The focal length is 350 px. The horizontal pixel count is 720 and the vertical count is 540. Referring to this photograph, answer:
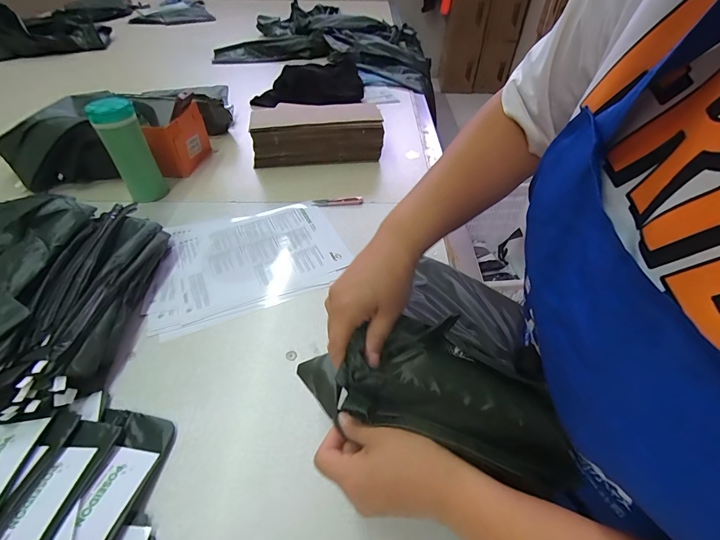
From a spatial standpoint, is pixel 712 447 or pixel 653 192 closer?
pixel 712 447

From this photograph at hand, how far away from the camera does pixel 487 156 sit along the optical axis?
0.351 metres

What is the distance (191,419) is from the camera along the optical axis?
1.361 ft

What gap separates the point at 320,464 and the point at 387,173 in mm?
699

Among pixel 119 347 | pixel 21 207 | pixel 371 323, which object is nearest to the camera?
pixel 371 323

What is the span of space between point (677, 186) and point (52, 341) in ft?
1.892

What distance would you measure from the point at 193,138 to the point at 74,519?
720 mm

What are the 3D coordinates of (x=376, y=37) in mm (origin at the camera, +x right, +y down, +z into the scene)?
(72, -1023, 1538)

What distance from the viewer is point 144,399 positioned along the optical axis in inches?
16.98

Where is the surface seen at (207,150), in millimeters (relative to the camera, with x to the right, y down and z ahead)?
(-374, -292, 855)

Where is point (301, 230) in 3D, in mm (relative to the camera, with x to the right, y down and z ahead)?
(-109, -73, 654)

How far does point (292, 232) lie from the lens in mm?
651

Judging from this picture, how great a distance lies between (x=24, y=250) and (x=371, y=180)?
0.613m

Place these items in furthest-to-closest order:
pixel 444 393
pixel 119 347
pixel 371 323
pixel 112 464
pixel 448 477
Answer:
1. pixel 119 347
2. pixel 112 464
3. pixel 371 323
4. pixel 444 393
5. pixel 448 477

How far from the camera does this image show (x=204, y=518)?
1.143ft

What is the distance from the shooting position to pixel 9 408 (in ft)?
1.264

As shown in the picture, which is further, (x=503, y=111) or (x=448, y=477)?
(x=503, y=111)

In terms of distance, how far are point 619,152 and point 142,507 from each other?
1.614 ft

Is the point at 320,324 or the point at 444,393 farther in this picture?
the point at 320,324

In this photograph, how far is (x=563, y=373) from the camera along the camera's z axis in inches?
7.59

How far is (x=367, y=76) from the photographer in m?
1.295

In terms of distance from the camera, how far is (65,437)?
0.383 metres

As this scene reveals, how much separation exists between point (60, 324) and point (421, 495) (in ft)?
1.475
